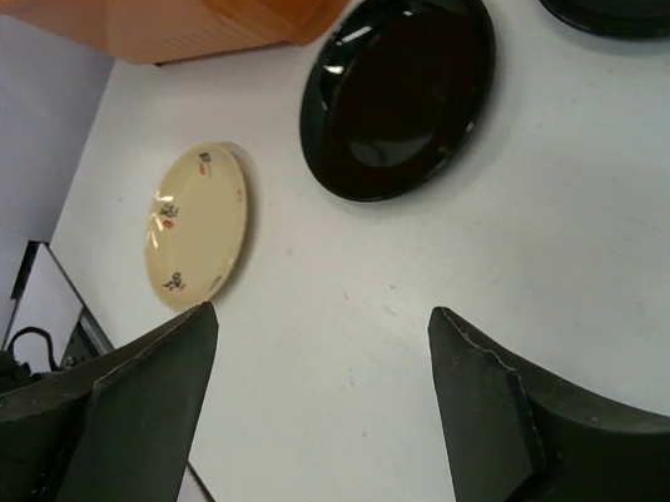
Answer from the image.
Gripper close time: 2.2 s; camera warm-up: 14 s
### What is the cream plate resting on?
The white tabletop

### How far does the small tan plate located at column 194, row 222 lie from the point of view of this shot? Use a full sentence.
The photo places the small tan plate located at column 194, row 222 at a depth of 46.1 cm.

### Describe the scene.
A white tabletop holds a cream oval-looking plate with small floral decorations and a glossy black dish, with another black dish partly visible at the top right. An orange object is partly in view at the top left. Two dark gripper fingers reach in from the bottom of the photo.

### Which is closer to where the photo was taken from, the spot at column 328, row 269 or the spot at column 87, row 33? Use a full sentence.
Depth-wise, of the spot at column 328, row 269 and the spot at column 87, row 33, the nearer is the spot at column 328, row 269.

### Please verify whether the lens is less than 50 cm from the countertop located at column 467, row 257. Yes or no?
Yes.

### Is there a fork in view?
No, there isn't

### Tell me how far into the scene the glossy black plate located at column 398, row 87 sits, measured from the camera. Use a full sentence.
The distance between the lens and the glossy black plate located at column 398, row 87 is 32.5 cm.

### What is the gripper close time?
The gripper close time is 2.2 s.

